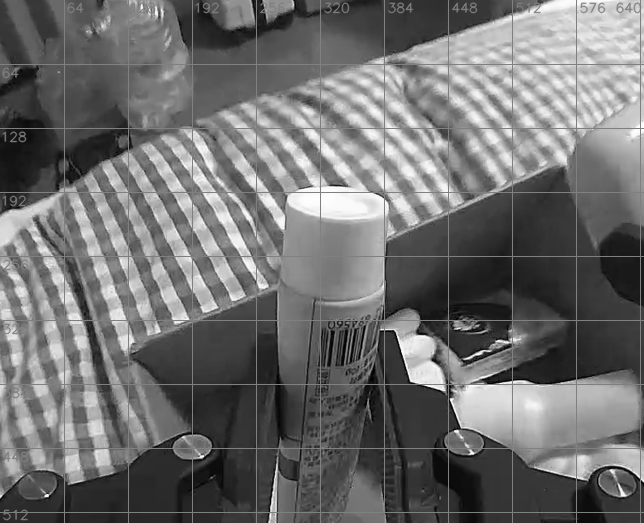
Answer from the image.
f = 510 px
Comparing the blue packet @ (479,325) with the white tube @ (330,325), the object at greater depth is the blue packet.
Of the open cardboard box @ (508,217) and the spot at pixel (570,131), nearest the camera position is the open cardboard box @ (508,217).
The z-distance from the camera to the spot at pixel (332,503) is 0.123 m.
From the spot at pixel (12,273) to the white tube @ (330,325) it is 0.364 m.
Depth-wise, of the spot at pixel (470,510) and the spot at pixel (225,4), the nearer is the spot at pixel (470,510).
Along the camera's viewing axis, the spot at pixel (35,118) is 1.557 m out.
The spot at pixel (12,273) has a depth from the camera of 0.357 m.
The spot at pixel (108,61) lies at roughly 1.443 m from the camera.
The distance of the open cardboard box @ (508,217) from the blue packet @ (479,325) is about 0.059 m.
